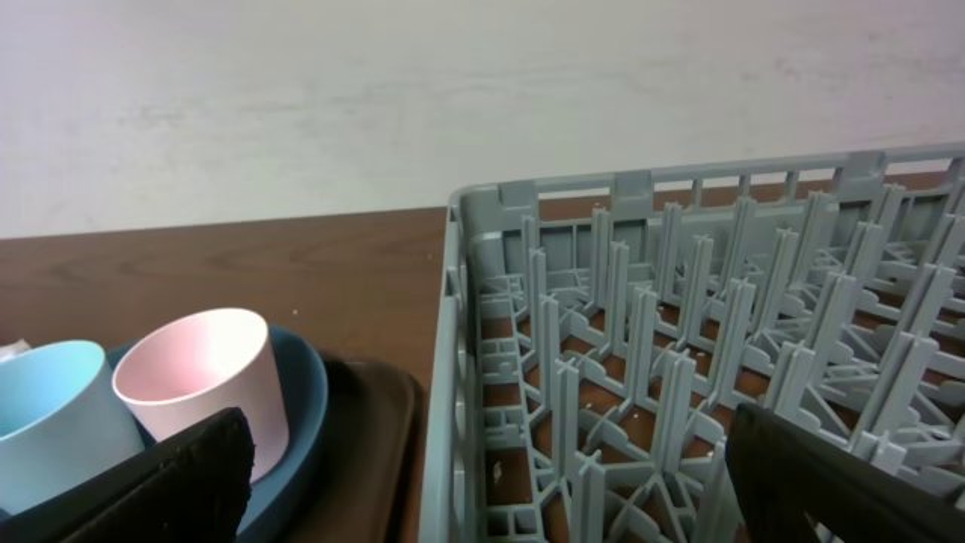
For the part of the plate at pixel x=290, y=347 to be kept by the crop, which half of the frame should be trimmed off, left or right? Right.
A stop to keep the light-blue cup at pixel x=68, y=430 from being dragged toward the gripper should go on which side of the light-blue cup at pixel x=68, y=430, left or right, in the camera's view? Right.
